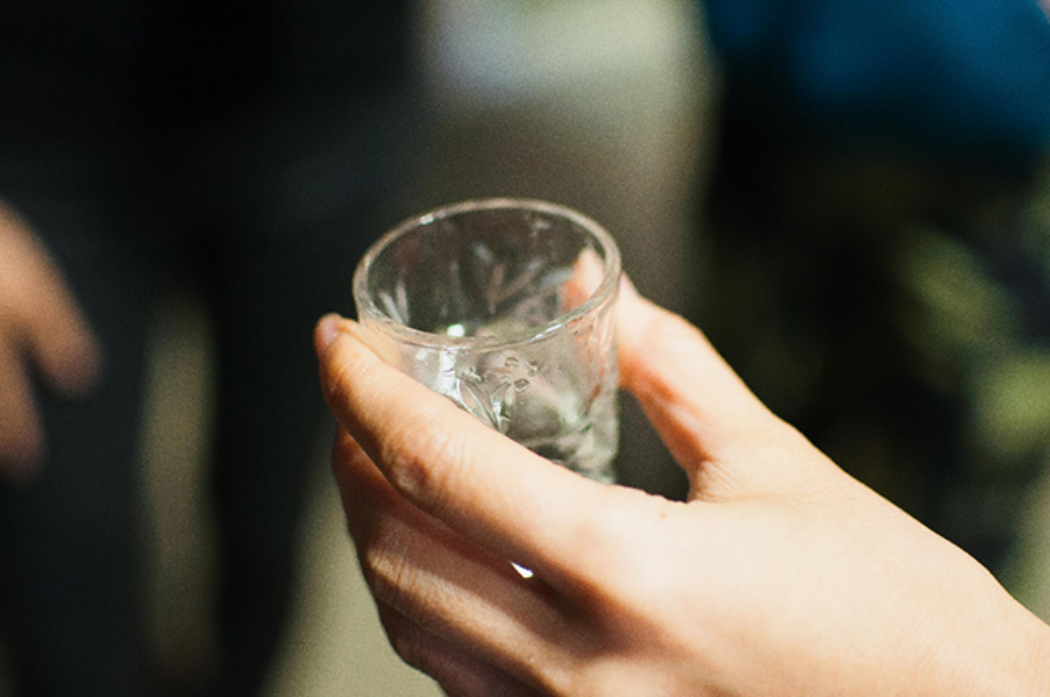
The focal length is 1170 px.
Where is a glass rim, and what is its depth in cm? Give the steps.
Pixel: (488, 341)
Opposite edges: (353, 292), (619, 256)
Size in the image = √((619 - 353)² + (292 - 256)²) = 268 px
Physical size ≈ 4.6 cm
Depth = focal length × physical size / size in the image = 1170 × 4.6 / 268 = 20.1 cm
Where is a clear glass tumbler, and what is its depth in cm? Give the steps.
Pixel: (506, 320)
Opposite edges: (401, 225), (617, 425)
Size in the image = √((617 - 401)² + (425 - 225)²) = 294 px
Physical size ≈ 5.5 cm
Depth = focal length × physical size / size in the image = 1170 × 5.5 / 294 = 21.9 cm
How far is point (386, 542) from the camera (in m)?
0.186
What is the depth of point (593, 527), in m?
0.167
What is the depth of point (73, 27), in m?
0.294
